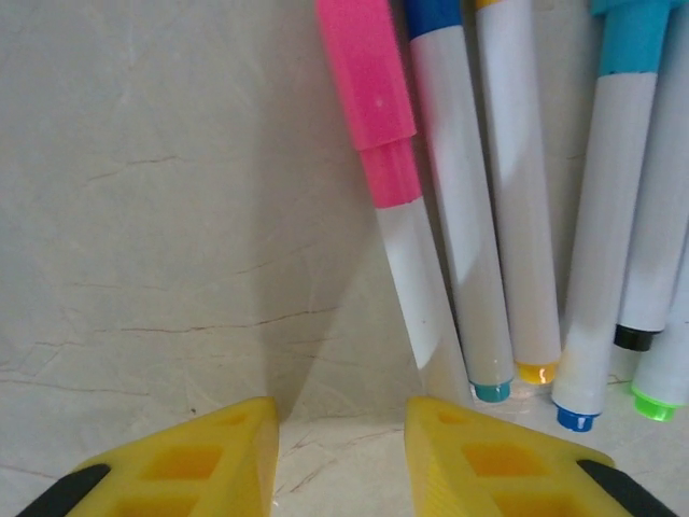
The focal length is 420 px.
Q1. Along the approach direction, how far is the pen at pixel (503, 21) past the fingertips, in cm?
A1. 1.3cm

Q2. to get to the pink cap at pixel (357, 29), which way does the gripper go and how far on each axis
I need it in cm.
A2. 0.2cm right, 7.6cm up, 0.8cm forward

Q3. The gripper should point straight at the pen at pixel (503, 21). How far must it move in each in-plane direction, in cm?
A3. 2.7cm right, 7.8cm up

